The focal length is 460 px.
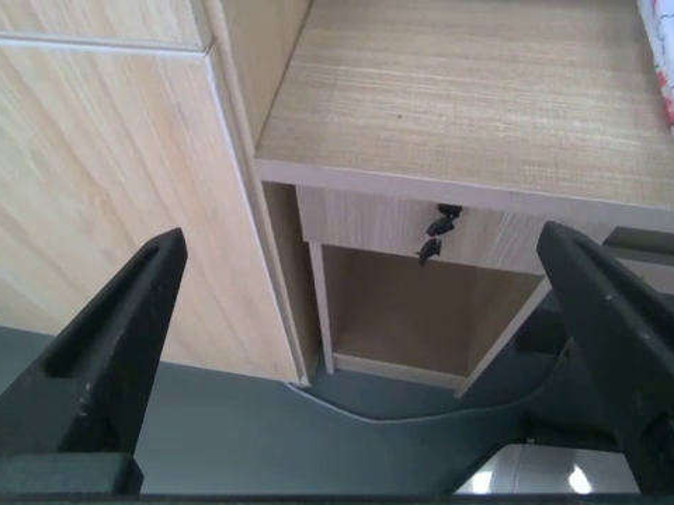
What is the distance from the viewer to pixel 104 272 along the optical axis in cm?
60.8

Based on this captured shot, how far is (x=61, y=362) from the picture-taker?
83mm

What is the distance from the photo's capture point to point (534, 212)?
391 mm

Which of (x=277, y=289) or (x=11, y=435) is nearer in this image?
(x=11, y=435)

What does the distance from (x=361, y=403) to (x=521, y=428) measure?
323 millimetres

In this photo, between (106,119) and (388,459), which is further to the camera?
(388,459)

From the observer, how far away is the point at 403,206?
43.7 centimetres

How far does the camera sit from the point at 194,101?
334 mm

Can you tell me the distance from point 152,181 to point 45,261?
0.303 meters

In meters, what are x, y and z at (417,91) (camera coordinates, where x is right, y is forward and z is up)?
(0.073, 0.438, 0.148)

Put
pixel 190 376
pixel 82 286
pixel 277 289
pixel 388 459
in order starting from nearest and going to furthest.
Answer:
1. pixel 277 289
2. pixel 82 286
3. pixel 388 459
4. pixel 190 376

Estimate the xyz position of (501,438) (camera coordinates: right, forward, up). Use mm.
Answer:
(326, 940, -372)

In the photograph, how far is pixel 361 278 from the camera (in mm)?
980

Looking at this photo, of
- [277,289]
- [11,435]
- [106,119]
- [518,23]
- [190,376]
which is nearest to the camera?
[11,435]

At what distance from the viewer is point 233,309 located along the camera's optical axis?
25.26 inches

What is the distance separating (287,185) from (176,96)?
0.567ft

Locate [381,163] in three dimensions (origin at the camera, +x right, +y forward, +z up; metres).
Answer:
(0.035, 0.390, 0.073)

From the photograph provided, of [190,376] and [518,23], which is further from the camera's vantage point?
[190,376]

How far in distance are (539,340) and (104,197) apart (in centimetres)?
92.8

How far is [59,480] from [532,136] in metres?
0.420

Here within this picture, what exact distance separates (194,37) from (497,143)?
10.01 inches

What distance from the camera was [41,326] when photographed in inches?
34.62

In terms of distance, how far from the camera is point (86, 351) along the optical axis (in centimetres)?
8.8
